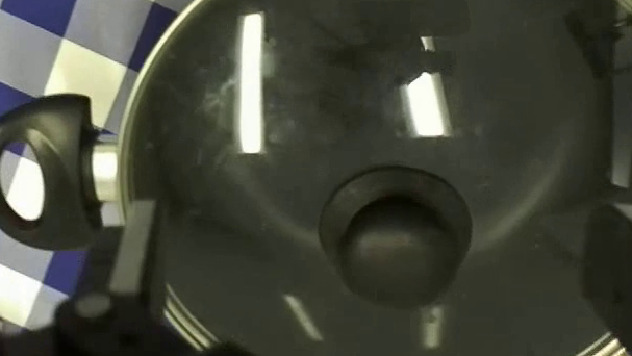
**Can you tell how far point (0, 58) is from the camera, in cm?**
about 44 cm

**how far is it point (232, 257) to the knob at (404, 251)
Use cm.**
about 9 cm

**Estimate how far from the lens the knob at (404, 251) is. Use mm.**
about 296 mm

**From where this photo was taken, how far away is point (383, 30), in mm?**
about 298 mm

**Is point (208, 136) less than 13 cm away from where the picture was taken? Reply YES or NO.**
NO

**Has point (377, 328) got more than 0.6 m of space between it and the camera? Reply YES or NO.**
NO

